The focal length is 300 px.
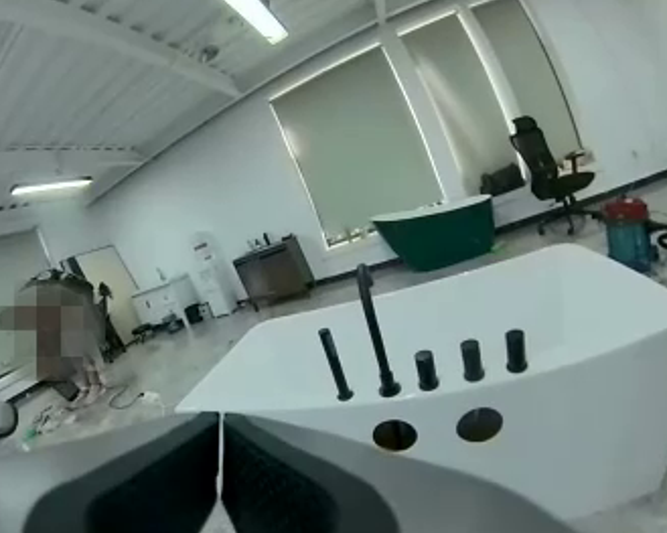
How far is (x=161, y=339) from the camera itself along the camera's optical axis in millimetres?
3976

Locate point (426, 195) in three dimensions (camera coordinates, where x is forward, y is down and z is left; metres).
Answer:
(3.867, -0.843, -1.154)

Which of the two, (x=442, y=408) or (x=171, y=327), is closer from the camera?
(x=442, y=408)

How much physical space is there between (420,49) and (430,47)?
124 mm

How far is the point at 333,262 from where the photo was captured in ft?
13.556

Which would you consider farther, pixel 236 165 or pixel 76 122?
pixel 236 165

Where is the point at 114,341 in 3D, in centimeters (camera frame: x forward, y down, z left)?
(390.1, 125.5, 335.3)

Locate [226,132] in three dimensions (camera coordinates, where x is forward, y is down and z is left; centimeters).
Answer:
(386.3, -188.8, 139.2)

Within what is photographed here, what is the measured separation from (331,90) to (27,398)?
5.894 metres

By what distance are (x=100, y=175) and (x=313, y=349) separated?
16.469ft

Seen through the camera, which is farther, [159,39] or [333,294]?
[333,294]

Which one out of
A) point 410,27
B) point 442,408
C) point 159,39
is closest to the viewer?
point 442,408

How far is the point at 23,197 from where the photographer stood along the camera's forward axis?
9.783ft

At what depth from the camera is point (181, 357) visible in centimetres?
303.1

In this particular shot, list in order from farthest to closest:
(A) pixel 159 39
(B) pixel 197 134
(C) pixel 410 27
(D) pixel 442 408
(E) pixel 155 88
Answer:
(B) pixel 197 134, (C) pixel 410 27, (E) pixel 155 88, (A) pixel 159 39, (D) pixel 442 408

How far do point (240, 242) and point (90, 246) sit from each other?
2.959 metres

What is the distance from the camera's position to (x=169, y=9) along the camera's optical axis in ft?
5.564

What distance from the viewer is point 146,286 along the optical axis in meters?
4.671

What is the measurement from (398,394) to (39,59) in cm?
295.3

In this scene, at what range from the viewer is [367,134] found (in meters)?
3.771

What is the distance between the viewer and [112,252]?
443.0cm

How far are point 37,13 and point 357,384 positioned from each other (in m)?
2.414

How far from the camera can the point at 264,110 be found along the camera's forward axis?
12.313ft
